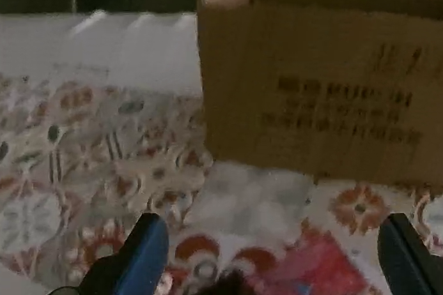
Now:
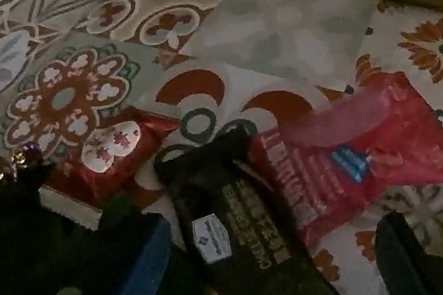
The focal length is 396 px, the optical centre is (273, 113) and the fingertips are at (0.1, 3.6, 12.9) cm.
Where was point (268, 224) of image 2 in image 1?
out of view
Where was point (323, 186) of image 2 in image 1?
out of view
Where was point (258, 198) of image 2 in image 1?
out of view
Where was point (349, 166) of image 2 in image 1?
[301, 290]
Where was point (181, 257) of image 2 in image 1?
out of view
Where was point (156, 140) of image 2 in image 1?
[179, 281]
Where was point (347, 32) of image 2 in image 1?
[293, 203]
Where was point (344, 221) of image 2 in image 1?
out of view
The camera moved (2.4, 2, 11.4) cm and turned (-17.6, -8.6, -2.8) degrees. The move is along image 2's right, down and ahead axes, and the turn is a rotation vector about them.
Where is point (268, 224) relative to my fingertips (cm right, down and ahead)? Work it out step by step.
Same point in image 1: out of view, so can't triangulate
Estimated depth ≈ 12.0 cm
Right of the camera = (x - centre x) × depth / focal length = (268 - 273) × 12.0 / 396 = -0.2 cm
Down from the camera = (y - centre y) × depth / focal length = (224 - 113) × 12.0 / 396 = 3.4 cm
Offset = (right, down, depth) - fingertips = (-0.2, 3.4, 12.0) - (0.1, 3.6, 12.9) = (-0.3, -0.2, -0.9) cm
Would the fingertips close on that exact spot? yes
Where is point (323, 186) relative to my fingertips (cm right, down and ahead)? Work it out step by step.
Same point in image 1: out of view, so can't triangulate
Estimated depth ≈ 12.9 cm
Right of the camera = (x - centre x) × depth / focal length = (323 - 273) × 12.9 / 396 = 1.6 cm
Down from the camera = (y - centre y) × depth / focal length = (186 - 113) × 12.9 / 396 = 2.4 cm
Offset = (right, down, depth) - fingertips = (1.6, 2.4, 12.9) - (0.1, 3.6, 12.9) = (1.5, -1.2, 0.0) cm
Would the fingertips close on that exact spot? maybe
